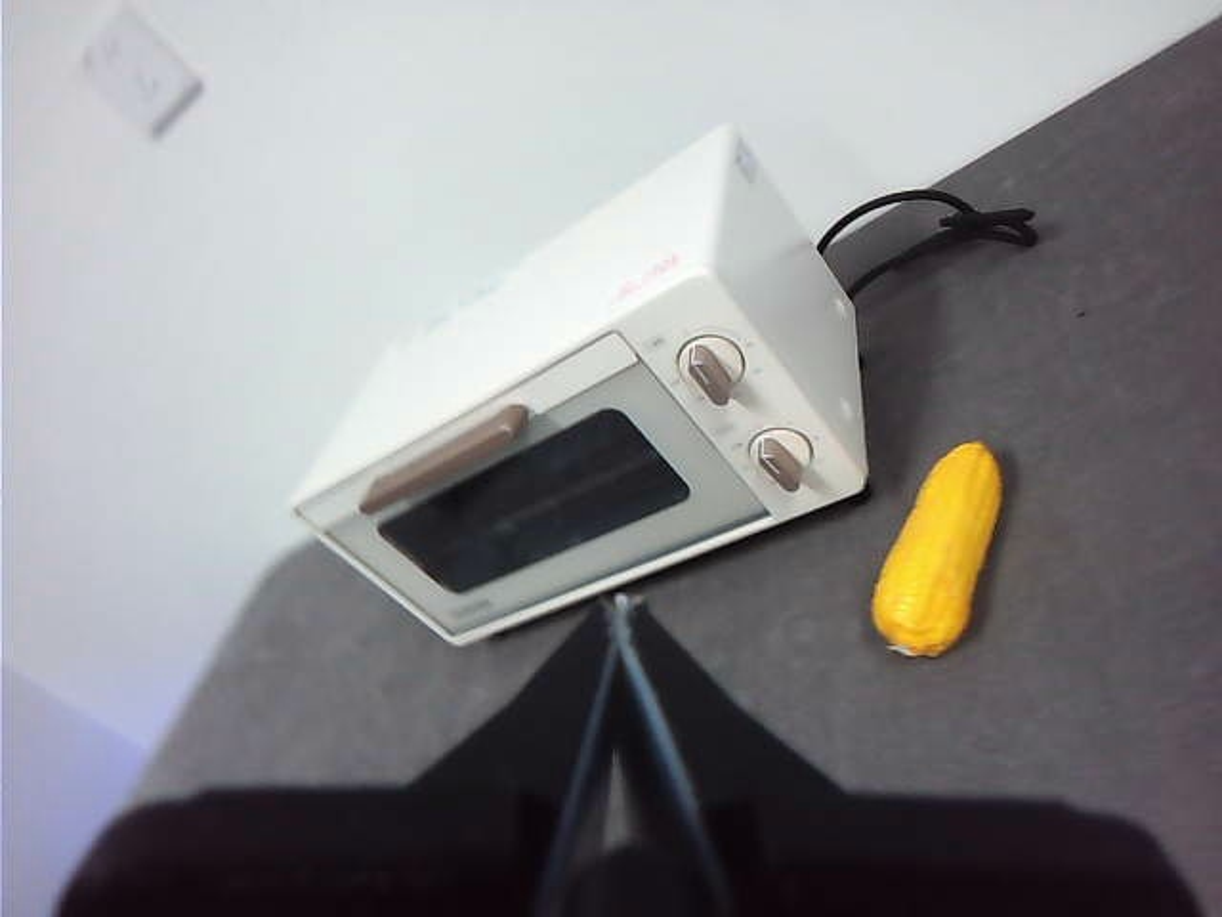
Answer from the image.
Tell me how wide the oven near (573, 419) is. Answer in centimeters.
The oven near (573, 419): about 24.9 centimeters.
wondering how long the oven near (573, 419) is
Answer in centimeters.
I'd guess 40.9 centimeters.
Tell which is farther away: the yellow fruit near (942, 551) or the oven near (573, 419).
The oven, by depth.
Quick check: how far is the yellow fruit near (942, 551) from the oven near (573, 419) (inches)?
About 8.6 inches.
